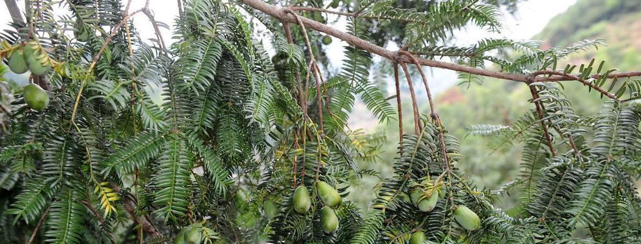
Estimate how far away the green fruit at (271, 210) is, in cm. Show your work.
Edges: (269, 199), (269, 219)
Actual size ~ 2.4 cm
Size in the image = 219 - 199 = 20 px
Focal length ~ 410 px
Depth = focal length * actual size / size in the image = 410 * 2.4 / 20 = 49.2 cm
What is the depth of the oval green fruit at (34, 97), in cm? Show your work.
Edges: (35, 84), (35, 110)
Actual size ~ 2.6 cm
Size in the image = 110 - 84 = 26 px
Depth = focal length * actual size / size in the image = 410 * 2.6 / 26 = 41.0 cm
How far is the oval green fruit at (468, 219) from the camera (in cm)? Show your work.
Edges: (454, 208), (479, 227)
Actual size ~ 3.2 cm
Size in the image = sqrt((479 - 454)**2 + (227 - 208)**2) = 31 px
Depth = focal length * actual size / size in the image = 410 * 3.2 / 31 = 42.3 cm
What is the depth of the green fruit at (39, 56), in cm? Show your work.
Edges: (30, 41), (44, 75)
Actual size ~ 3.2 cm
Size in the image = sqrt((44 - 30)**2 + (75 - 41)**2) = 37 px
Depth = focal length * actual size / size in the image = 410 * 3.2 / 37 = 35.5 cm
